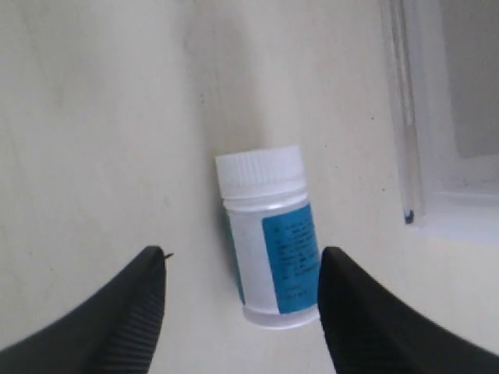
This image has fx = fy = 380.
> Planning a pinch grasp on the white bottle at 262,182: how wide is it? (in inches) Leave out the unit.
1.4
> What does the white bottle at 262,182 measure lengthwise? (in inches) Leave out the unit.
2.9
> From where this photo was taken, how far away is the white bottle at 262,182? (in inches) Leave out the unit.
6.0
